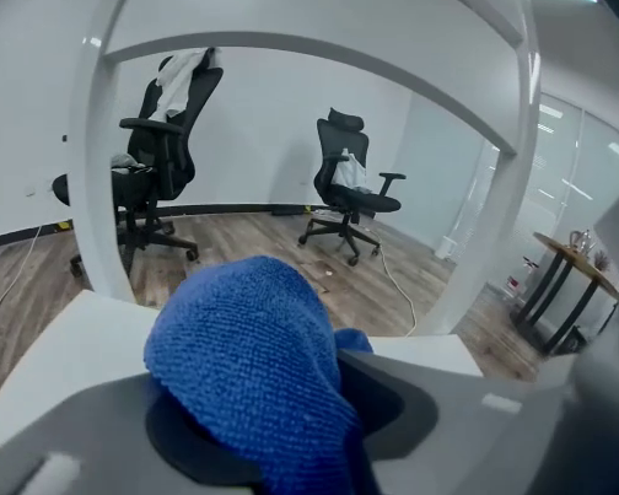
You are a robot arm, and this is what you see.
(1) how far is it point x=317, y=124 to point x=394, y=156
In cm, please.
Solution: 172.4 centimeters
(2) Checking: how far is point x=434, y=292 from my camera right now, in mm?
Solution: 1181 millimeters from the camera.
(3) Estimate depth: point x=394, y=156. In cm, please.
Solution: Around 256.3 centimeters.
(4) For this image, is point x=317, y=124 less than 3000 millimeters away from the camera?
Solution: yes
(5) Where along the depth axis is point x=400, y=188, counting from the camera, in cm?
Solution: 250.7 centimeters or so.
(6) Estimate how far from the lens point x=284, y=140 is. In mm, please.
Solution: About 1652 millimeters from the camera.
